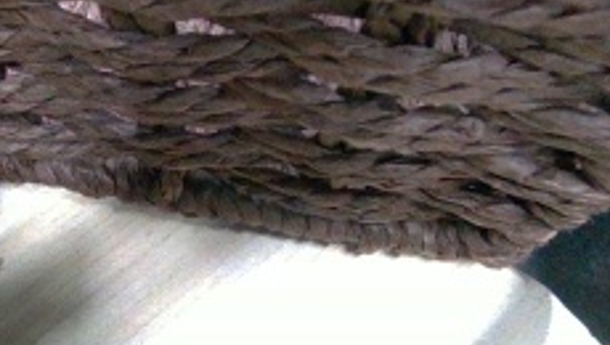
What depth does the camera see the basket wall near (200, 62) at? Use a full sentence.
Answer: The distance between the lens and the basket wall near (200, 62) is 5.8 centimeters.
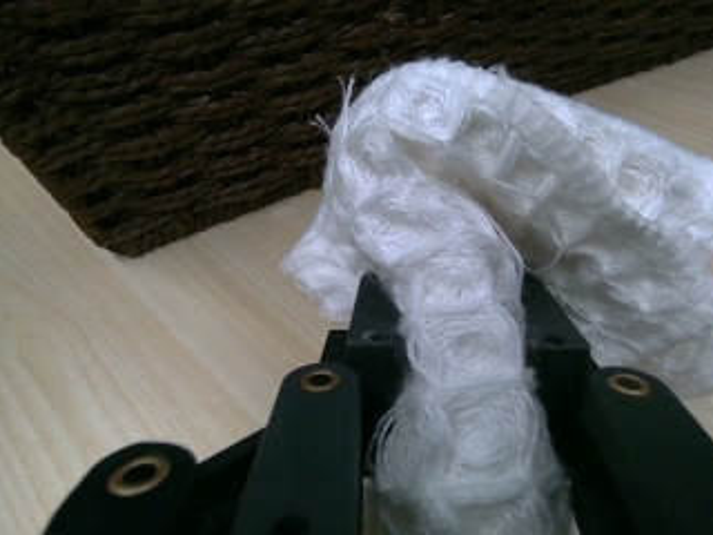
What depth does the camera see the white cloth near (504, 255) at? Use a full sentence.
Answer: The distance between the lens and the white cloth near (504, 255) is 8.4 centimeters.
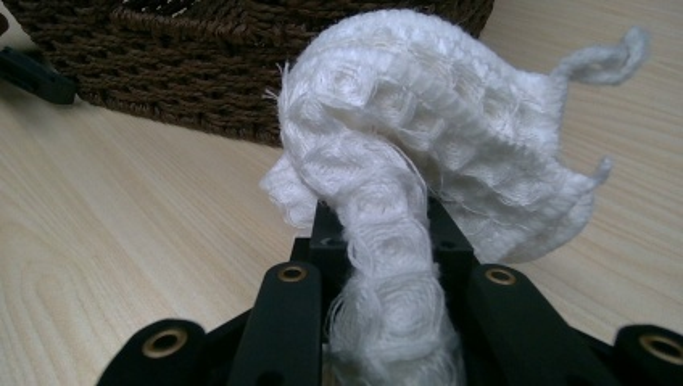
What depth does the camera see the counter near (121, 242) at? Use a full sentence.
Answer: The distance between the lens and the counter near (121, 242) is 18.1 centimeters.
